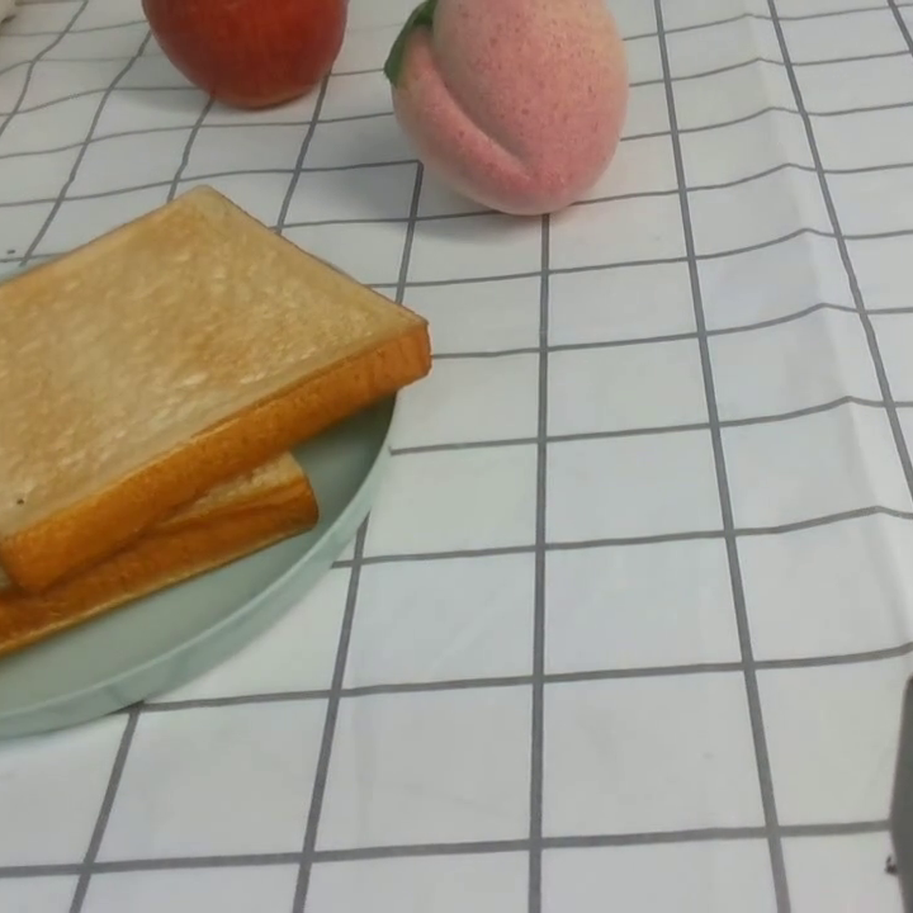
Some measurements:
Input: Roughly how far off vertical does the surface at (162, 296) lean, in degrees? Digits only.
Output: 87
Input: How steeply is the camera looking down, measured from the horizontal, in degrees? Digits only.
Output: 43
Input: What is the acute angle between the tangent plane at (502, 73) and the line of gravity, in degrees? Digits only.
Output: 32
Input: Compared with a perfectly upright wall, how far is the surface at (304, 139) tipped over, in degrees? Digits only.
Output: 90
